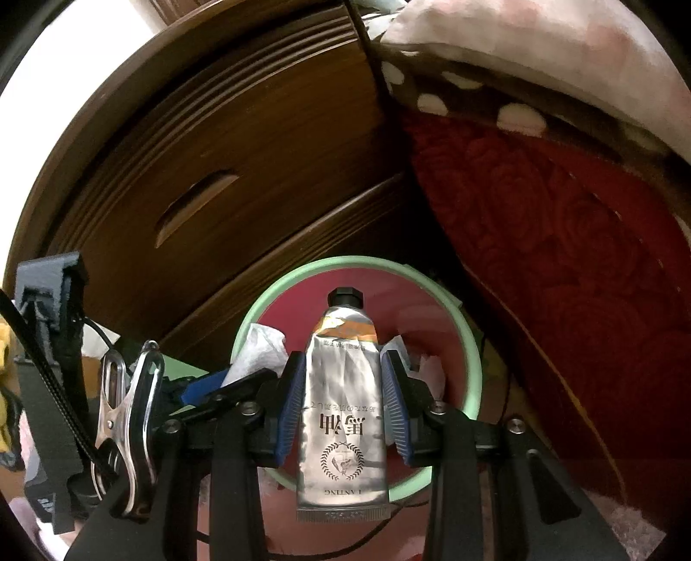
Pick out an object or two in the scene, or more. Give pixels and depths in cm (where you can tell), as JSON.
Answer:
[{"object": "dark wooden cabinet", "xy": [242, 143], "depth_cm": 17.0}, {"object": "silver tube", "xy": [341, 414], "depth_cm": 10.4}, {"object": "red rose-patterned cloth", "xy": [583, 242]}]

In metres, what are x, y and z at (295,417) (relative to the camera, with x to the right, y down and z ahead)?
(-0.019, 0.048, 0.090)

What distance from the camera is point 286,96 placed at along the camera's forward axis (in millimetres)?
156

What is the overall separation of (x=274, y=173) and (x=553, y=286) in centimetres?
24.2

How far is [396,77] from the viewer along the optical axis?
0.538 ft

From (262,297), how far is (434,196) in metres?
0.21

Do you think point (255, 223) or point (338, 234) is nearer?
point (255, 223)

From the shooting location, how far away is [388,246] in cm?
34.3

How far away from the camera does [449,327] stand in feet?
0.76

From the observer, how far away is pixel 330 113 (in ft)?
0.60

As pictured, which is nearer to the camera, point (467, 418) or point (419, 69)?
point (467, 418)

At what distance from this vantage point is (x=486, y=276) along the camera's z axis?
24.4cm

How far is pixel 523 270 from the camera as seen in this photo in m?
0.18

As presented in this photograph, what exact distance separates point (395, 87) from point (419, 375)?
1.122 ft

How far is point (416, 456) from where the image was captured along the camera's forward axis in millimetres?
64

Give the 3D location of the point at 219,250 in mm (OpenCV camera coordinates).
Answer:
(-122, -37, 234)

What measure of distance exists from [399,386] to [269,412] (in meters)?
0.05
